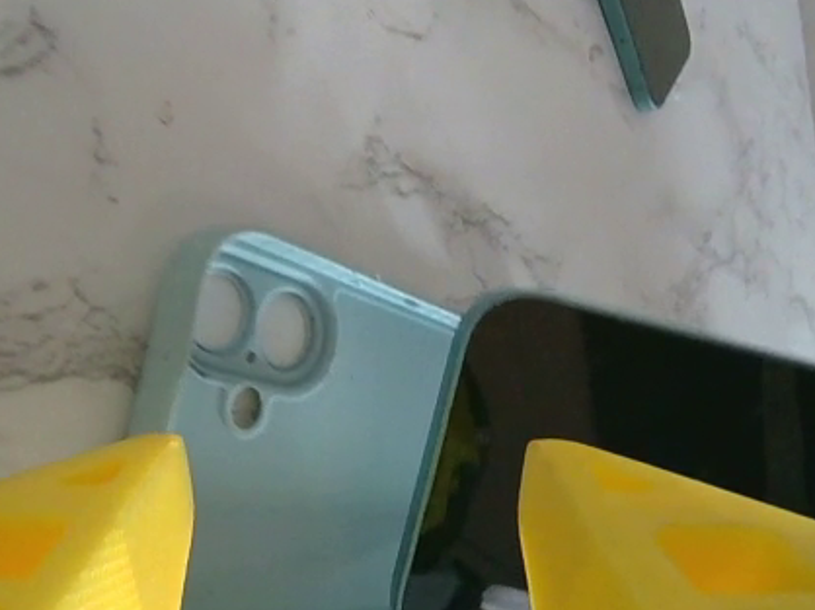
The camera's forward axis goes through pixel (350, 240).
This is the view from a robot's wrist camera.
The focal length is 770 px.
the fingertips are the origin. camera axes are x right, y up, z backward. where is the dark phone, in metres?
0.057, -0.005, -0.045
